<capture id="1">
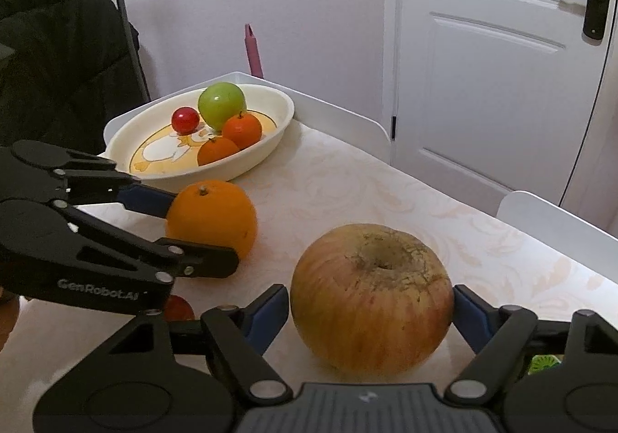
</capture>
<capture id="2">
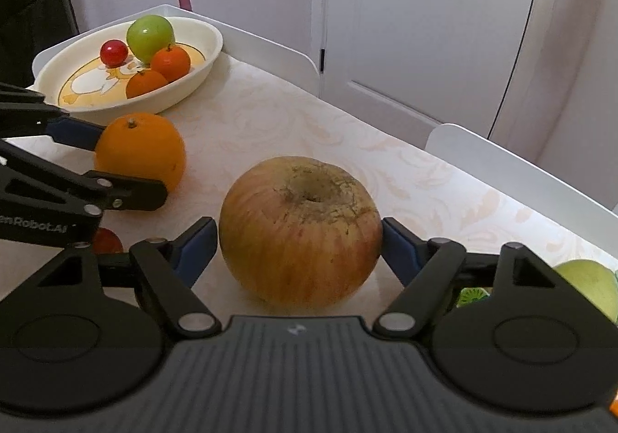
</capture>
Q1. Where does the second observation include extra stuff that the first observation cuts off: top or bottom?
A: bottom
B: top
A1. A

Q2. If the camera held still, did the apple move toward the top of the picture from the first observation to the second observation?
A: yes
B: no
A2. A

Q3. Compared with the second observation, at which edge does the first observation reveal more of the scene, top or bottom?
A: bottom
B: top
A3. B

